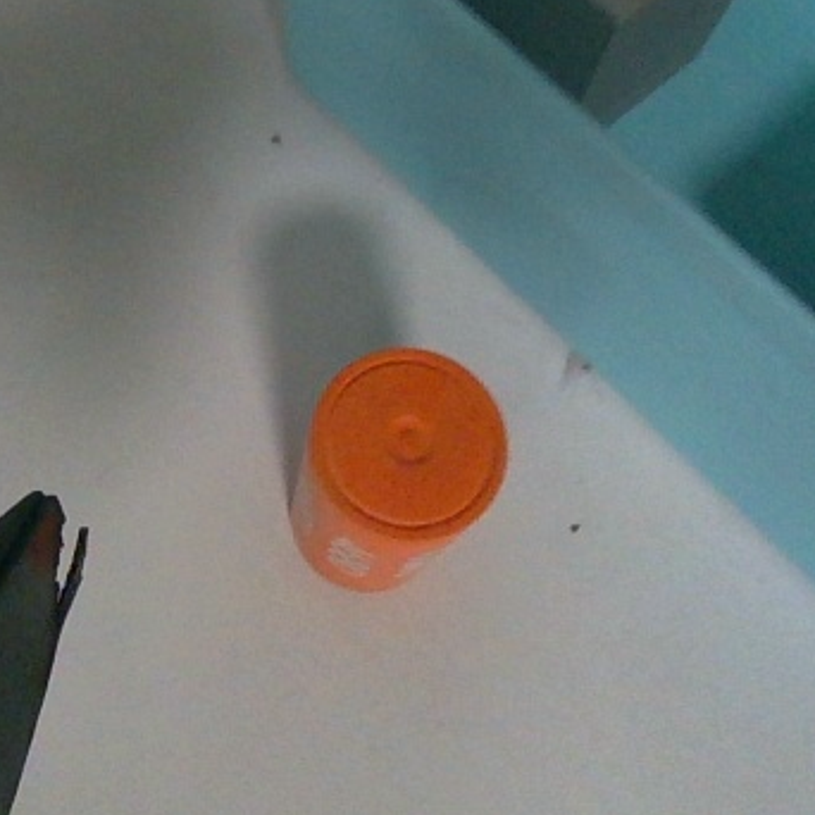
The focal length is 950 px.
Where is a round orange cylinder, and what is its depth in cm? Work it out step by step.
Pixel: (403, 468)
Edges: (322, 399), (458, 536)
Span in the image = √((458 - 322)² + (536 - 399)²) = 193 px
Physical span ≈ 4.2 cm
Depth = focal length · physical span / span in the image = 950 · 4.2 / 193 = 20.7 cm
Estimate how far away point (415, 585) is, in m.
0.28
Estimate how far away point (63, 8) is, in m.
0.36
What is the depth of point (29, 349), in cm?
29.9
